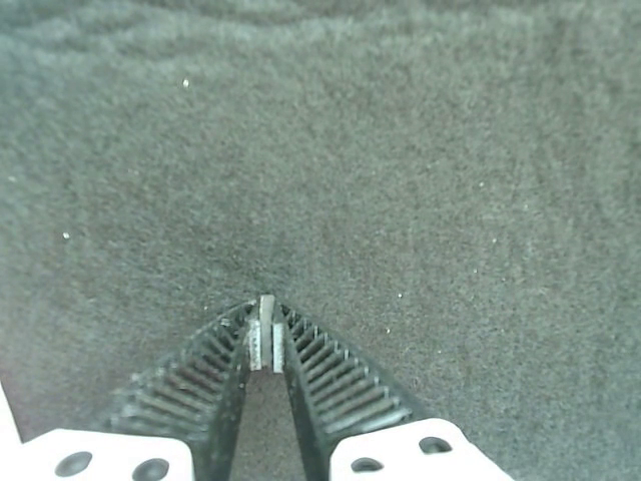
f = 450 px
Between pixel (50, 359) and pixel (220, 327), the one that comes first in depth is pixel (220, 327).
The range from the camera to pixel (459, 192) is 15.4 cm.
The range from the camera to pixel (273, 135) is 14.6 cm.
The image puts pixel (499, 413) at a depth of 17.0 cm.
